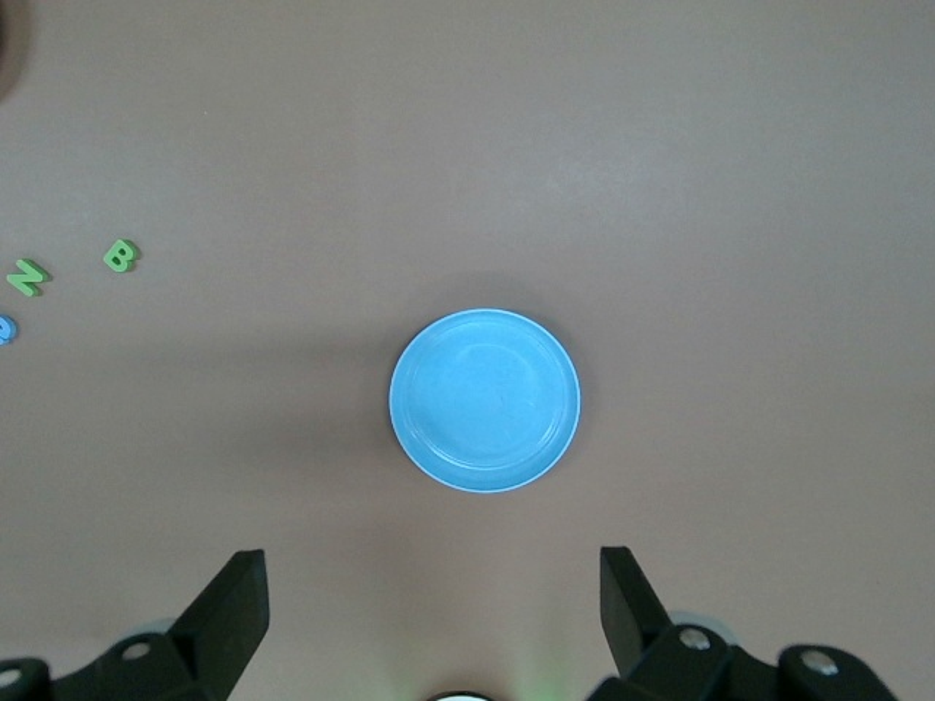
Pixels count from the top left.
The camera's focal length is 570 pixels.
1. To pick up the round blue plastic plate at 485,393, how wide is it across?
~19.5 cm
